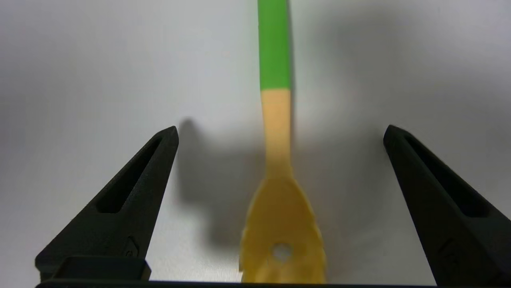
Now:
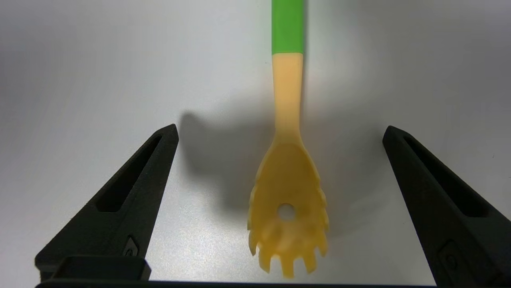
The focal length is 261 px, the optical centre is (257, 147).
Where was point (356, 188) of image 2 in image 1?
[353, 217]
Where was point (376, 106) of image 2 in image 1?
[366, 133]
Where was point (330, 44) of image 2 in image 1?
[317, 76]
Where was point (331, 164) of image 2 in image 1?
[326, 192]
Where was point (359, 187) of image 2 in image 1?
[356, 216]
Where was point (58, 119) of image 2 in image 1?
[49, 154]
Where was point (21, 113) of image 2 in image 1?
[12, 149]
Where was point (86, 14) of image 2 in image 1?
[85, 55]
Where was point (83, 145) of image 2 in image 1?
[72, 180]
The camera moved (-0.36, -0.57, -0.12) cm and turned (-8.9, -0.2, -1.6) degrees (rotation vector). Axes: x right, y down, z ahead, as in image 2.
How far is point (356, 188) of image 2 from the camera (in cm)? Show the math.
In image 1: (353, 217)
Lens distortion: small
With the camera's turn undone = (353, 217) rotated by (8.9, 0.2, 1.6) degrees = (350, 178)
Parallax in y = 178 - 188 = -10 px
Pixels from centre = 178 - 147 = 31 px
Depth = (focal length * move down - pixels from centre * move ahead) / parallax = (261 * (-0.57) - 31 * (-0.12)) / (-10) = (-148.77 - (-3.72)) / (-10) = -145.05 / (-10) = 14.5 cm
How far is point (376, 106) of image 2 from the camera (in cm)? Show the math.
In image 1: (366, 133)
Lens distortion: small
With the camera's turn undone = (366, 133) rotated by (8.9, 0.2, 1.6) degrees = (370, 95)
Parallax in y = 95 - 106 = -11 px
Pixels from centre = 95 - 147 = -52 px
Depth = (focal length * move down - pixels from centre * move ahead) / parallax = (261 * (-0.57) - (-52) * (-0.12)) / (-11) = (-148.77 - 6.24) / (-11) = -155.01 / (-11) = 14.1 cm
